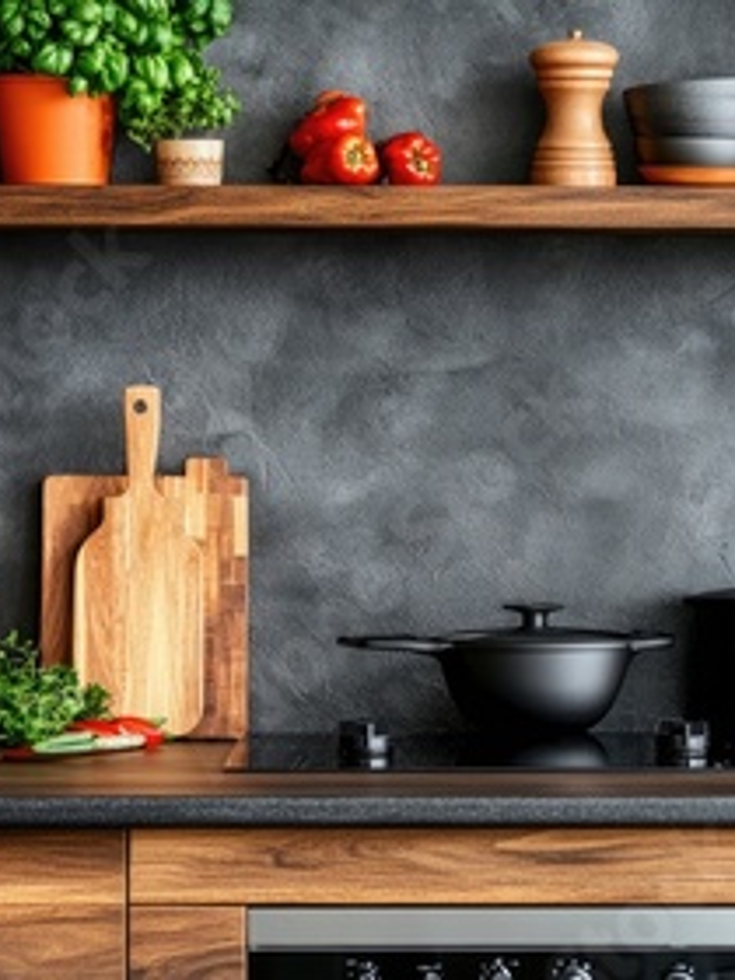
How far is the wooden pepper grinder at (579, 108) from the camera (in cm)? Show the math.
Opposite edges: (574, 30), (574, 188)
Physical size ≈ 22.4 cm
Apparent size = 188 − 30 = 158 px
Focal length ≈ 2610 px
Distance from the camera = focal length × physical size ÷ apparent size = 2610 × 22.4 ÷ 158 = 370.0 cm
